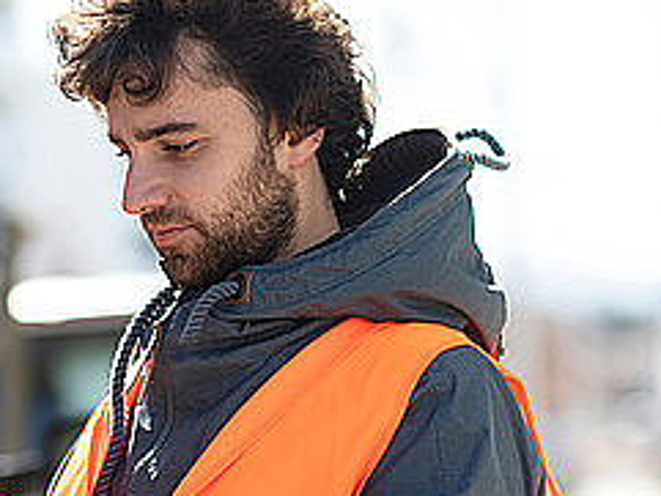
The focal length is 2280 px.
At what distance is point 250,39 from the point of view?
2742mm

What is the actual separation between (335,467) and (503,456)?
0.19 meters

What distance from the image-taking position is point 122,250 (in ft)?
223

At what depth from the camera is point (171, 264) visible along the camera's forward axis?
8.91 feet

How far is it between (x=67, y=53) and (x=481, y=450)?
0.78 meters

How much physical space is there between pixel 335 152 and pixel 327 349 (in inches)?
19.2

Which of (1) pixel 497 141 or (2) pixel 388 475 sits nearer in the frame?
(2) pixel 388 475

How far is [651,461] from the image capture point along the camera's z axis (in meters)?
63.5

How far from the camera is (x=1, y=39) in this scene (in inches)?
2804

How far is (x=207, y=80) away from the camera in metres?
2.70

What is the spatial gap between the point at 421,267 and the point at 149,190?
12.9 inches

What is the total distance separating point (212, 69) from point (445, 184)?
31 centimetres

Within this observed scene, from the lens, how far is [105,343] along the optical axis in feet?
26.0

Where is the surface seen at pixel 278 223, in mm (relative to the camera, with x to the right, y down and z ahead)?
(-63, -30, 2751)

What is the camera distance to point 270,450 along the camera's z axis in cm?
250

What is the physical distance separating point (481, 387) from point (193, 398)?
351 millimetres

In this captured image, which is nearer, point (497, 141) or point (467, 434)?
point (467, 434)

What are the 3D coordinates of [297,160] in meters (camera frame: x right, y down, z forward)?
(-0.04, -0.11, 2.79)

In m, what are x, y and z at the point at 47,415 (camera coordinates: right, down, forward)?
(-0.99, 0.59, 7.96)

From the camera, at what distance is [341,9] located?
2.91 metres
